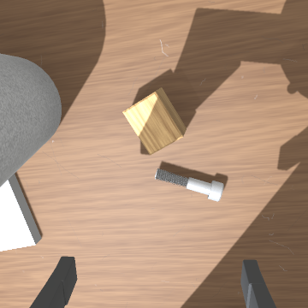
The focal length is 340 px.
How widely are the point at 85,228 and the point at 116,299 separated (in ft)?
0.212

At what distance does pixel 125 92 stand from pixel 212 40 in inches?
2.47

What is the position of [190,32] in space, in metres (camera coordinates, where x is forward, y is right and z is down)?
(0.201, 0.021, -0.072)

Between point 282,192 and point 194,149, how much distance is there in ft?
0.211

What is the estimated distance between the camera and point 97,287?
0.272 m

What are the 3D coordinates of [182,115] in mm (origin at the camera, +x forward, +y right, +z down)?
(217, 18, -24)

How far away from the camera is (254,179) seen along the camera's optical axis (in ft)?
0.723

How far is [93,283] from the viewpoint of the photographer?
0.271m

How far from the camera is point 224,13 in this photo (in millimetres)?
194

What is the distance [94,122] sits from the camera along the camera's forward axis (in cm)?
23.0

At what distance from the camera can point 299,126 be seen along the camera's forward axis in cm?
20.5

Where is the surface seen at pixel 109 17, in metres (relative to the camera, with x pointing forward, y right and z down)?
(0.208, -0.027, -0.082)

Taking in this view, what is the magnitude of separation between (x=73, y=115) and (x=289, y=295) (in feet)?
0.650

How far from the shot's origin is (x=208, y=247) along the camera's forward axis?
0.795ft

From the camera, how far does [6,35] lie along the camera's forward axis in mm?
224

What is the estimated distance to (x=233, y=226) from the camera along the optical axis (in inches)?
9.19
